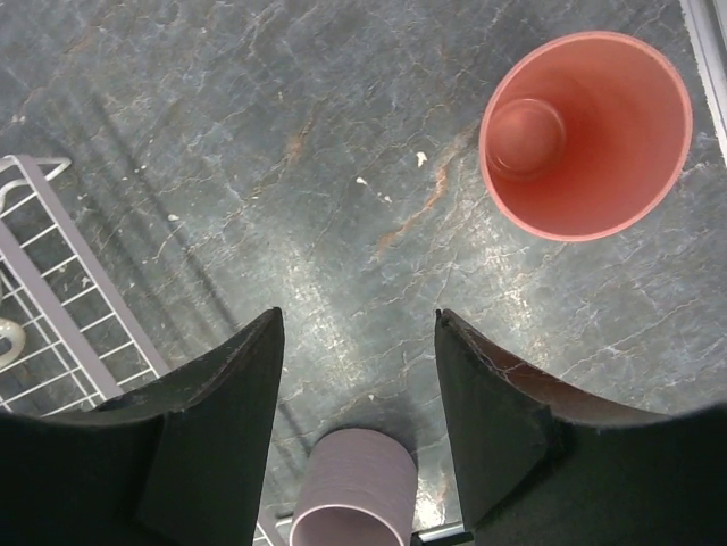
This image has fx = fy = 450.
How far the fingers are from the dish rack at x=86, y=353 in cm? Digits only.
23.4
What distance separates the mug at x=11, y=330 from the camera in cm? Digits only.
34.9
Is the mug at x=11, y=330 to your left, gripper-wise?
yep
